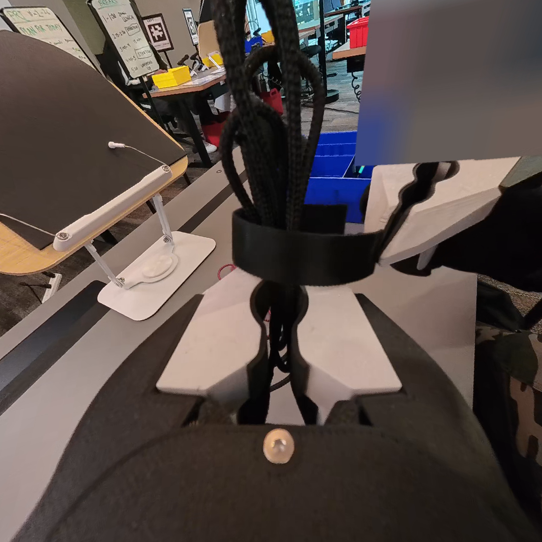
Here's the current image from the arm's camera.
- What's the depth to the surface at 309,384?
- Roughly 0.07 m from the viewpoint.
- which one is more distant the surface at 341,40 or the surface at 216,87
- the surface at 341,40
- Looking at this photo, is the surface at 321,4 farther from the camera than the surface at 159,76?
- yes
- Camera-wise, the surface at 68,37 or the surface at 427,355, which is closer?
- The surface at 427,355 is nearer the lens.
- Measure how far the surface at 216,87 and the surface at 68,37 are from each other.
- Approximately 1.21 m.
